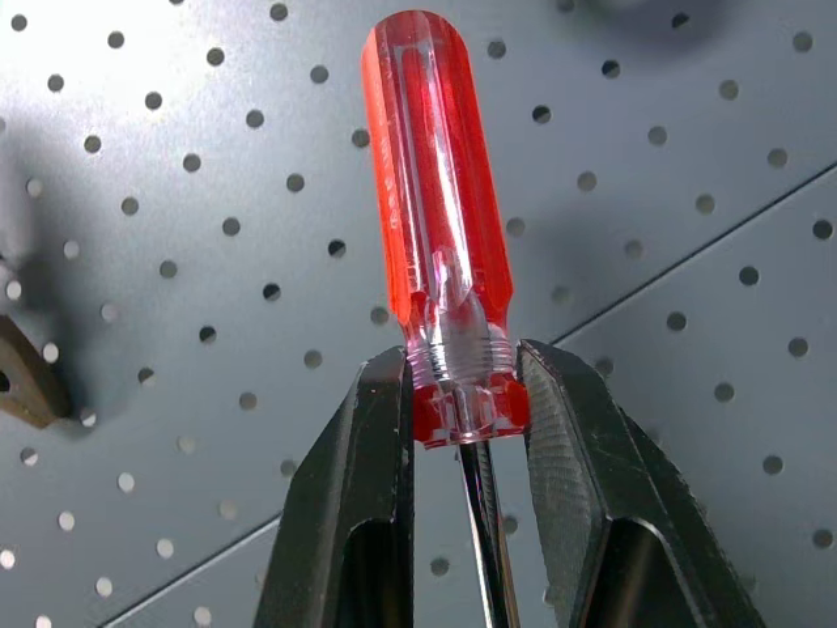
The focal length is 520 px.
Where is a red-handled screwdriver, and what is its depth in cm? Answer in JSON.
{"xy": [449, 275], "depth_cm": 9.9}
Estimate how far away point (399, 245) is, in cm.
10.3
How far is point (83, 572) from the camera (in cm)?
20.1
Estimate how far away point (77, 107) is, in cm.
20.7
